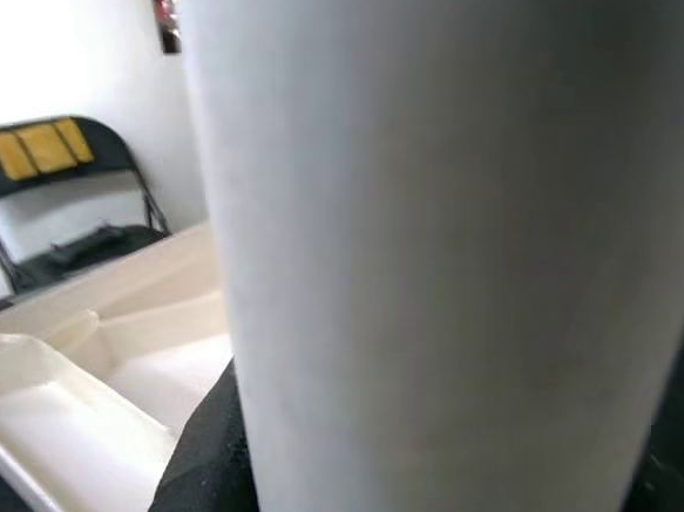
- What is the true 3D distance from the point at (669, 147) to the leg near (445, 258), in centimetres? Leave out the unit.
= 2.3
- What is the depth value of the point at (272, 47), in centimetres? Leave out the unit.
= 4.0
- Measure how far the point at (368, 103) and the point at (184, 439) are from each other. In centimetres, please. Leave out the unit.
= 5.0
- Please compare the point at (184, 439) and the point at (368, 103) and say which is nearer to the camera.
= point at (368, 103)
